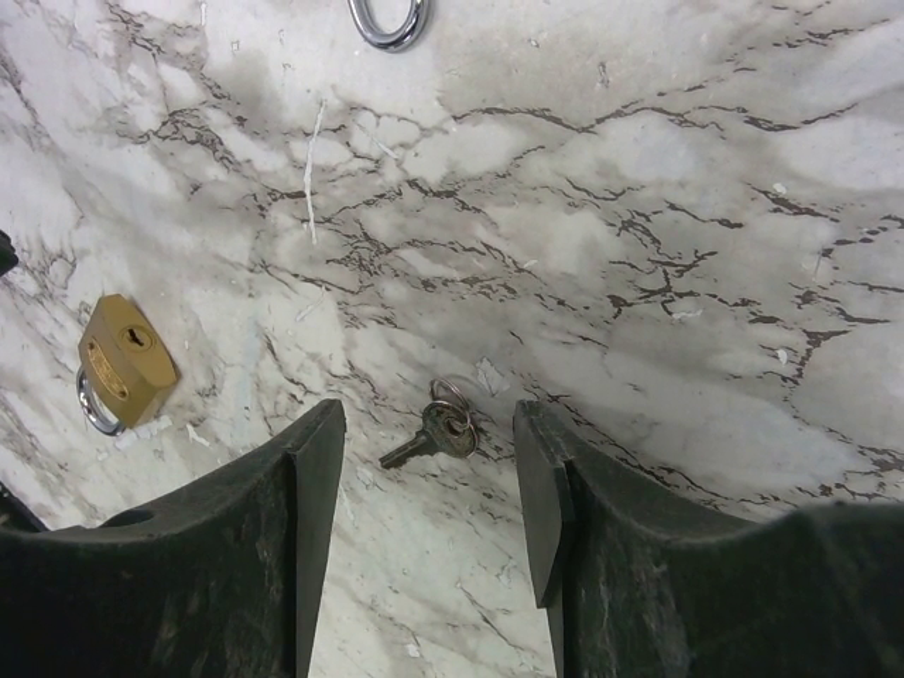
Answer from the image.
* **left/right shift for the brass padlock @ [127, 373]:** Left 13 centimeters
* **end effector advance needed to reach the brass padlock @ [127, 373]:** 6 centimeters
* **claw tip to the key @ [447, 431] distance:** 2 centimeters
